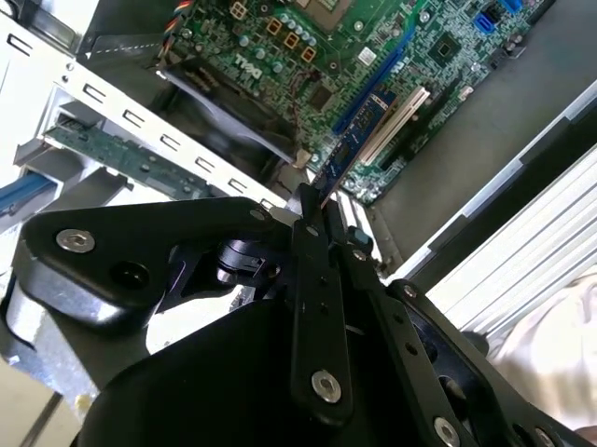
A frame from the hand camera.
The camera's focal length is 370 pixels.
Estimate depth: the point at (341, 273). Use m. 0.114 m.
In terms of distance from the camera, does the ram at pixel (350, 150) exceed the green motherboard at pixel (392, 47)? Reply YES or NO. NO.
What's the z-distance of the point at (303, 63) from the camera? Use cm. 33.1 cm.
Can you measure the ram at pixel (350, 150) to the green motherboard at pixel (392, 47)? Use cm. 22.1 cm.
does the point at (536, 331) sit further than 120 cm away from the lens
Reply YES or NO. NO.
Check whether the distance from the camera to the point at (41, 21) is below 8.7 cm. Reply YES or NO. NO.
